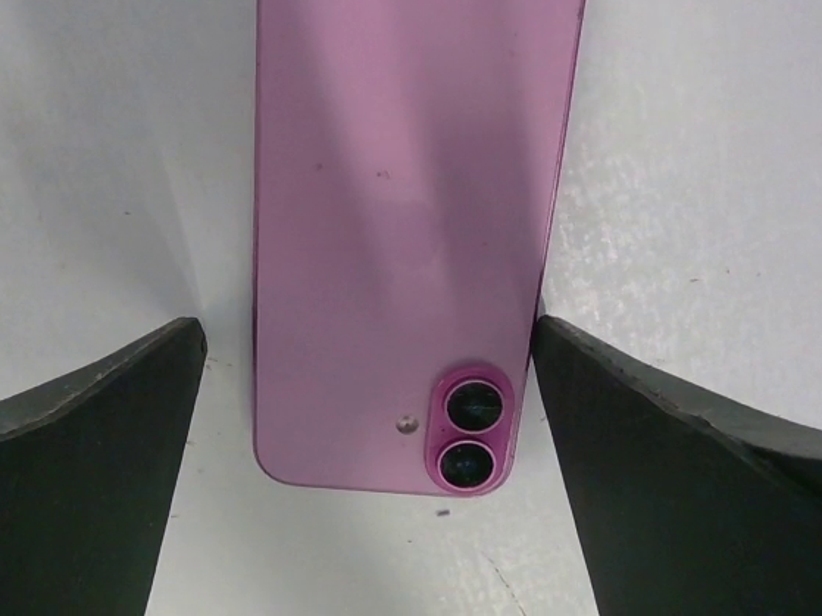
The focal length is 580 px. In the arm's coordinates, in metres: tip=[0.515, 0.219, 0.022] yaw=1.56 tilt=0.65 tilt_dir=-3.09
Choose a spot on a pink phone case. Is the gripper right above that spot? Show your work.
Pink phone case: at (418, 31)
Going straight down, the gripper lands at: (363, 320)
Error right in the image ≈ 0.013 m
Error up in the image ≈ 0.072 m
Image right, in the arm's axes = (cos(yaw), sin(yaw)) = (cos(1.56), sin(1.56)) = (0.011, 1.000)
Image up, in the arm's axes = (-sin(yaw), cos(yaw)) = (-1.000, 0.011)
Move = error right × image right + error up × image up = 0.013 × (0.011, 1.000) + 0.072 × (-1.000, 0.011) = (-0.072, 0.014) m
Target = tip + move = (0.515, 0.219) + (-0.072, 0.014) = (0.443, 0.233) m
Length of the move = √((-0.072)² + 0.014²) = 0.073 m
Lined up (within 0.02 m)? 0.073 ≥ 0.02, so no
